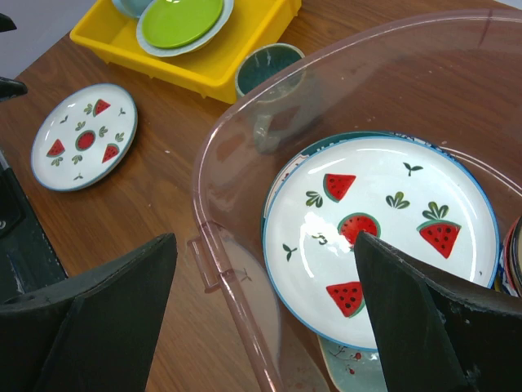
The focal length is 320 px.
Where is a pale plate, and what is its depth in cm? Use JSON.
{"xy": [73, 140], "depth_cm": 54.6}
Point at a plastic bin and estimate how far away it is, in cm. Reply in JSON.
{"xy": [435, 77], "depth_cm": 30.0}
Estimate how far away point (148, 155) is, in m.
0.501
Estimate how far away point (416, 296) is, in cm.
8.8
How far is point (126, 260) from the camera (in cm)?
10.6
